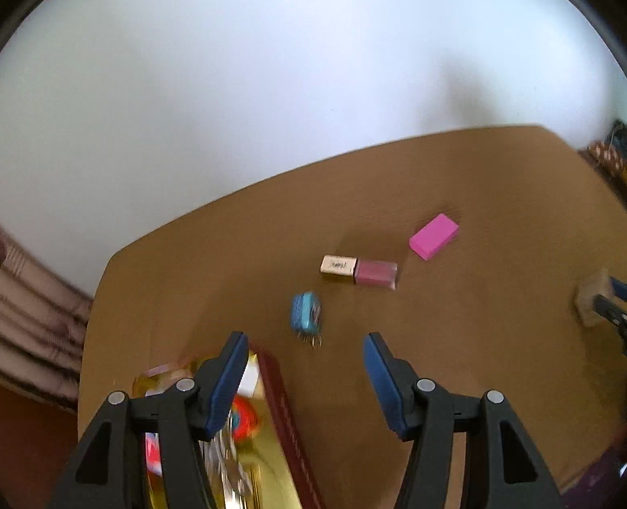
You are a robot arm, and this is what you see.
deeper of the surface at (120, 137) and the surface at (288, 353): the surface at (120, 137)
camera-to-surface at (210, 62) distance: 10.4 inches
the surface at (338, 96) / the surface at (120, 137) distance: 15.1 inches
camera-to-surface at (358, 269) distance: 10.6 inches
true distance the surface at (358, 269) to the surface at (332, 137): 10.4 inches
